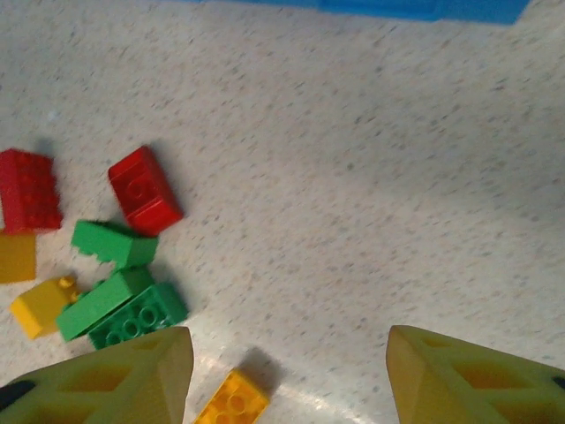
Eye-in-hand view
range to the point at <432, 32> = 22 centimeters
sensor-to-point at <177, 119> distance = 26 centimeters
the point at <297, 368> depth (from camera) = 23 centimeters
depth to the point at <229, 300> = 24 centimeters
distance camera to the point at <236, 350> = 24 centimeters
